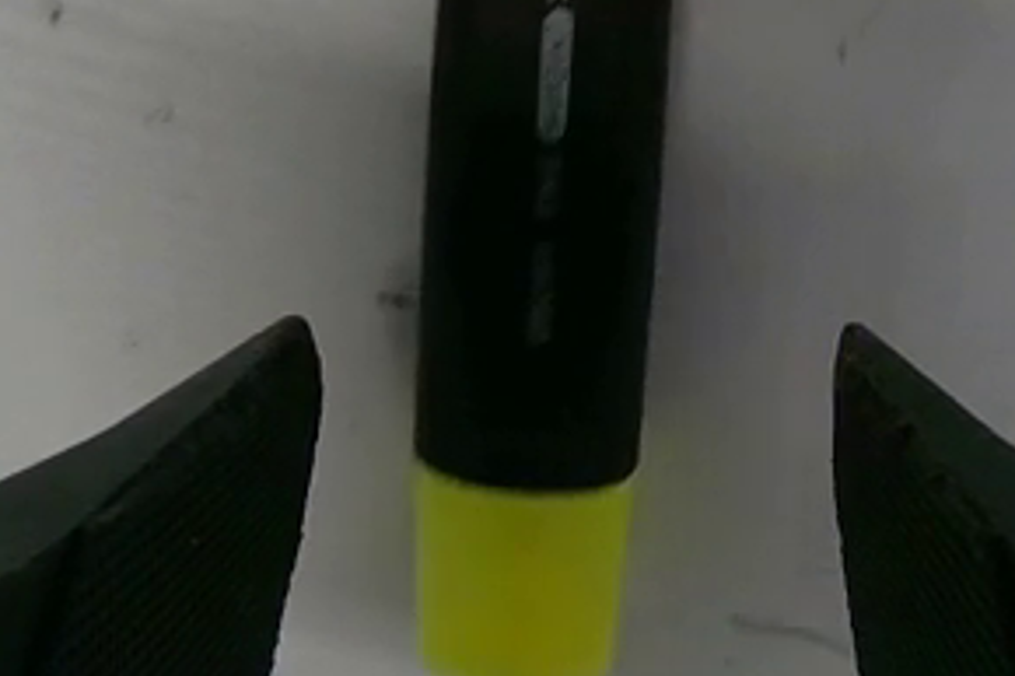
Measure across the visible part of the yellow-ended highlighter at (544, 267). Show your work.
Physical size ~ 2.6 cm
Opposite edges: (423, 260), (654, 275)
Size in the image = sqrt((654 - 423)**2 + (275 - 260)**2) = 231 px
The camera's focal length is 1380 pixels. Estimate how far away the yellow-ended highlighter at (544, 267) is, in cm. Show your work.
Distance from the camera = focal length * physical size / size in the image = 1380 * 2.6 / 231 = 15.5 cm
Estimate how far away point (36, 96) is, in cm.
15.9
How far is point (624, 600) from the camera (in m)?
0.192
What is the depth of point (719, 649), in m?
0.195
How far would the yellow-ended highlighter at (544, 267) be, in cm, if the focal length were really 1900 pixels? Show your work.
Distance from the camera = focal length * physical size / size in the image = 1900 * 2.6 / 231 = 21.4 cm
